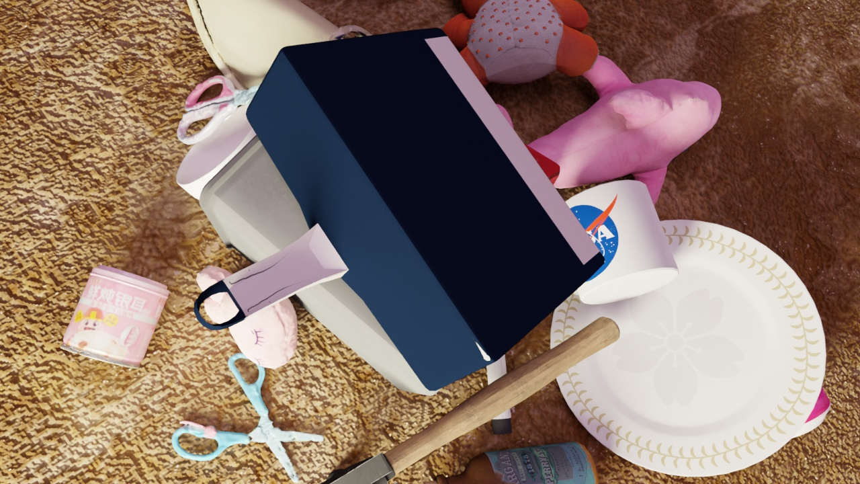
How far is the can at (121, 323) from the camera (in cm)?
54.6
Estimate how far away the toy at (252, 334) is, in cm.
55.4
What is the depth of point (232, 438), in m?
0.57
